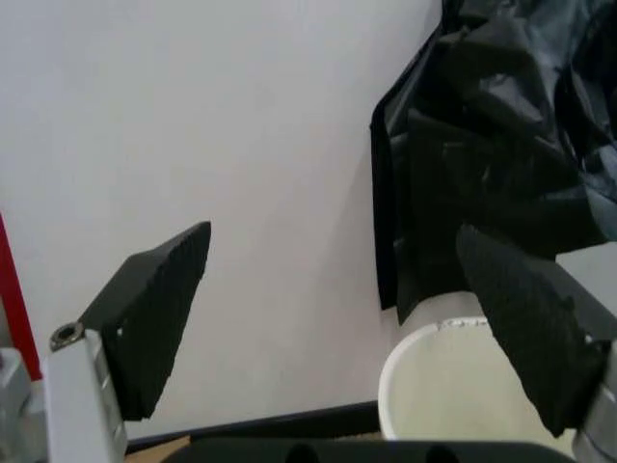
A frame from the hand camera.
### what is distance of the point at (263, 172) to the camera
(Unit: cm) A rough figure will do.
I'd estimate 53 centimetres.

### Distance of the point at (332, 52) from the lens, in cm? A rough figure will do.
Roughly 50 centimetres from the viewpoint.

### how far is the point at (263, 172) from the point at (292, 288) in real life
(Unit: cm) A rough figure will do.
Approximately 17 centimetres.

